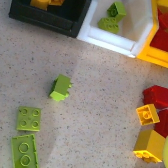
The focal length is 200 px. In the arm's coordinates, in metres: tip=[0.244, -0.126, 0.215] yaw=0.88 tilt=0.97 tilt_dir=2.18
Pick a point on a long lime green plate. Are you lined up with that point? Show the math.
Long lime green plate: at (25, 162)
Where the gripper would land if it went straight down: (9, 158)
Gap right in the picture ≈ 0.020 m
Gap up in the picture ≈ -0.003 m
Picture right, in the arm's axes = (cos(yaw), sin(yaw)) = (cos(0.88), sin(0.88)) = (0.637, 0.771)
Picture up, in the arm's axes = (-sin(yaw), cos(yaw)) = (-0.771, 0.637)
Move = gap right × picture right + gap up × picture up = 0.020 × (0.637, 0.771) + (-0.003) × (-0.771, 0.637) = (0.015, 0.014) m
Goal = tip + move = (0.244, -0.126) + (0.015, 0.014) = (0.259, -0.112) m
Length of the move = √(0.015² + 0.014²) = 0.021 m
Lined up (within 0.02 m)? 0.021 ≥ 0.02, so no
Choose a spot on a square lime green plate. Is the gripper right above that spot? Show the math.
Square lime green plate: at (28, 118)
Where the gripper would land if it went straight down: (9, 158)
Gap right in the picture ≈ 0.018 m
Gap up in the picture ≈ 0.052 m
Picture right, in the arm's axes = (cos(yaw), sin(yaw)) = (cos(0.88), sin(0.88)) = (0.637, 0.771)
Picture up, in the arm's axes = (-sin(yaw), cos(yaw)) = (-0.771, 0.637)
Move = gap right × picture right + gap up × picture up = 0.018 × (0.637, 0.771) + 0.052 × (-0.771, 0.637) = (-0.029, 0.047) m
Goal = tip + move = (0.244, -0.126) + (-0.029, 0.047) = (0.215, -0.079) m
Length of the move = √((-0.029)² + 0.047²) = 0.055 m
Lined up (within 0.02 m)? 0.055 ≥ 0.02, so no
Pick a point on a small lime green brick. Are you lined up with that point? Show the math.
Small lime green brick: at (61, 88)
Where the gripper would land if it went straight down: (9, 158)
Gap right in the picture ≈ 0.060 m
Gap up in the picture ≈ 0.098 m
Picture right, in the arm's axes = (cos(yaw), sin(yaw)) = (cos(0.88), sin(0.88)) = (0.637, 0.771)
Picture up, in the arm's axes = (-sin(yaw), cos(yaw)) = (-0.771, 0.637)
Move = gap right × picture right + gap up × picture up = 0.060 × (0.637, 0.771) + 0.098 × (-0.771, 0.637) = (-0.037, 0.109) m
Goal = tip + move = (0.244, -0.126) + (-0.037, 0.109) = (0.207, -0.017) m
Length of the move = √((-0.037)² + 0.109²) = 0.115 m
Lined up (within 0.02 m)? 0.115 ≥ 0.02, so no
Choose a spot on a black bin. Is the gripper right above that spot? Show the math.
Black bin: at (50, 25)
Where the gripper would land if it went straight down: (9, 158)
Gap right in the picture ≈ 0.039 m
Gap up in the picture ≈ 0.202 m
Picture right, in the arm's axes = (cos(yaw), sin(yaw)) = (cos(0.88), sin(0.88)) = (0.637, 0.771)
Picture up, in the arm's axes = (-sin(yaw), cos(yaw)) = (-0.771, 0.637)
Move = gap right × picture right + gap up × picture up = 0.039 × (0.637, 0.771) + 0.202 × (-0.771, 0.637) = (-0.131, 0.159) m
Goal = tip + move = (0.244, -0.126) + (-0.131, 0.159) = (0.113, 0.033) m
Length of the move = √((-0.131)² + 0.159²) = 0.206 m
Lined up (within 0.02 m)? 0.206 ≥ 0.02, so no
